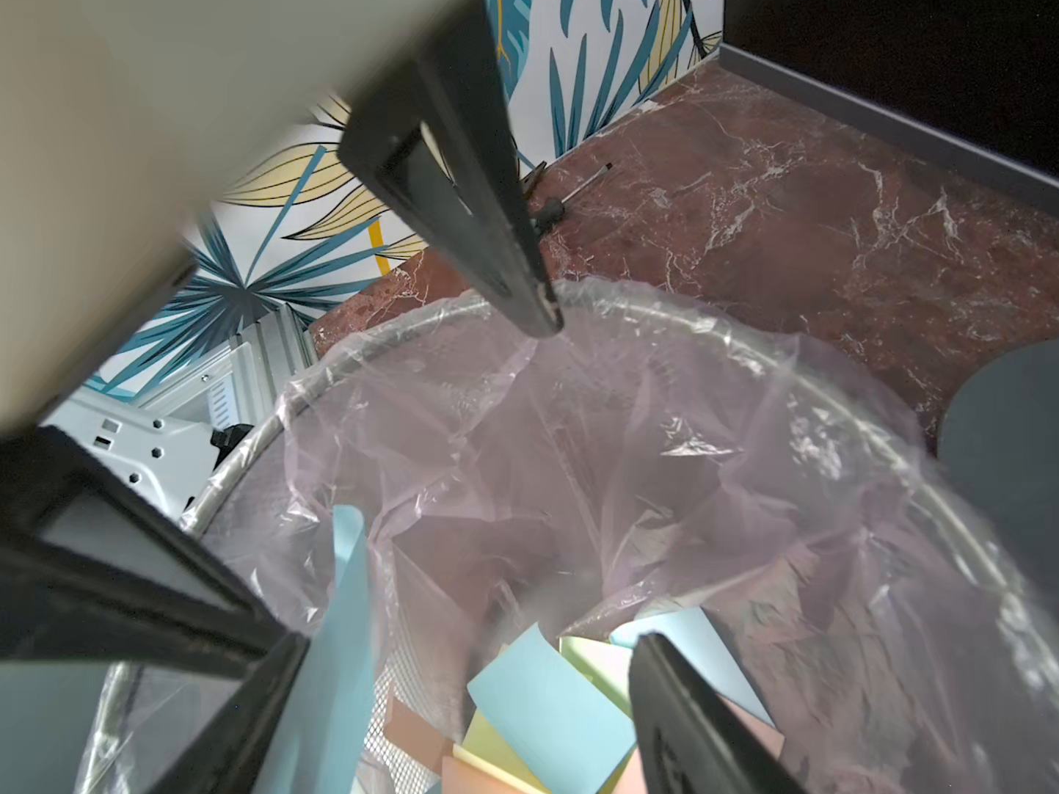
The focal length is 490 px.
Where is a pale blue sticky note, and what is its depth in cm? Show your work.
Position in the image: (557, 720)
Opposite edges: (517, 754), (589, 683)
Size in the image = sqrt((589 - 517)**2 + (754 - 683)**2) = 101 px
Actual size ~ 4.9 cm
Depth = focal length * actual size / size in the image = 490 * 4.9 / 101 = 23.8 cm
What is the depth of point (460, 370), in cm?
19.9
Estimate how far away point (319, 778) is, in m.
0.090
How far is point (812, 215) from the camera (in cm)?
45.8
